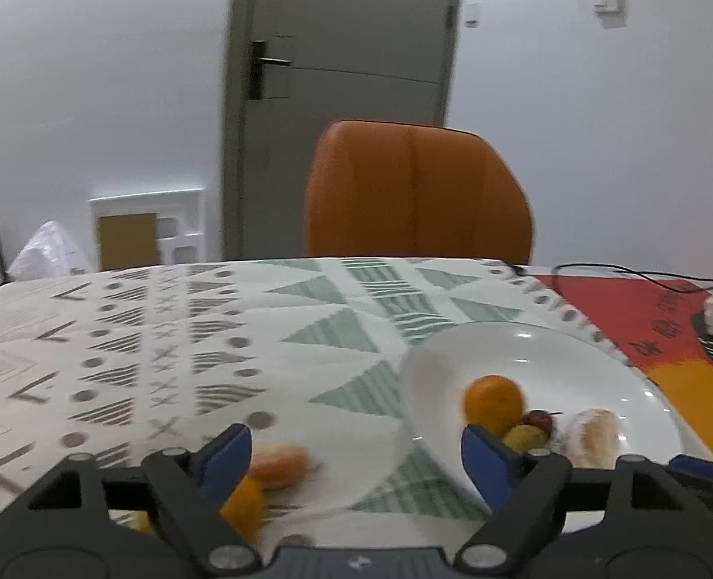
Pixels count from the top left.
Q1. So is pixel (575, 447) further from the camera than 0.18m, would you say?
A1. yep

Q2. What depth does the camera see pixel (458, 430) at in m?
A2. 0.27m

Q3. What distance is there between pixel (458, 430) and pixel (468, 123) in m?
A3. 1.53m

Q4. what's the gap in depth from pixel (402, 282) to pixel (246, 22)
Use m.
A4. 0.85m

Q5. what depth is pixel (46, 94) at
Use m.
A5. 1.20m

Q6. How far is pixel (46, 94) to pixel (246, 22) in m?
A6. 0.81m

Q7. Which is nearer to the camera, would you say: pixel (468, 123) or pixel (527, 148)?
A7. pixel (527, 148)

